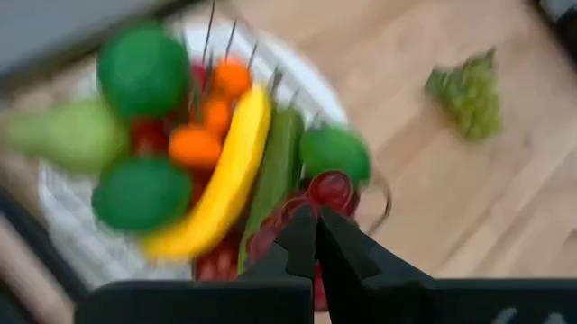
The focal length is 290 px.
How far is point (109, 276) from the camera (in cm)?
30.5
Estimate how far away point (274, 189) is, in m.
0.251
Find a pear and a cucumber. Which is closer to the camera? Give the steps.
Pear: pixel (75, 135), depth ≈ 21.7 cm
Cucumber: pixel (277, 181), depth ≈ 25.3 cm
Comparison: 21.7 < 25.3
Answer: pear
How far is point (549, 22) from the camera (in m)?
0.566
